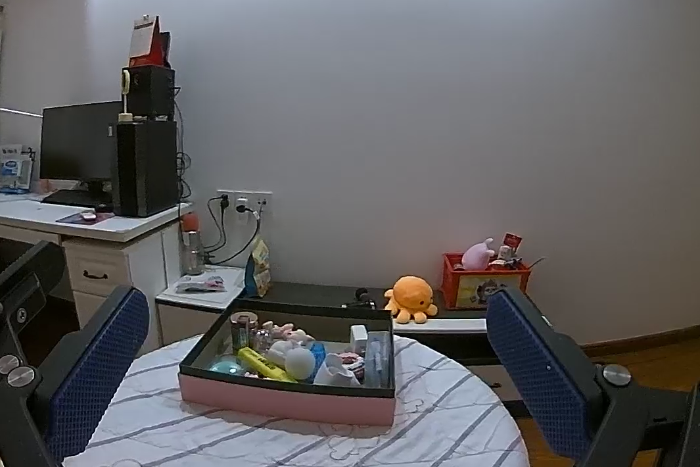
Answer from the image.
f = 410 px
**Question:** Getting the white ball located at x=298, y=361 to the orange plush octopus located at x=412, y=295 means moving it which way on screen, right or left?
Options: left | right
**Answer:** right

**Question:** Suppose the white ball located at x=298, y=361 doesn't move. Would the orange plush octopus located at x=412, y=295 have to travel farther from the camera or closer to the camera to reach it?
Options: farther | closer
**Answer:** closer

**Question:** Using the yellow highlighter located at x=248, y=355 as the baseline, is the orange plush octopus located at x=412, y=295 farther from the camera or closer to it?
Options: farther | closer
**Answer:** farther

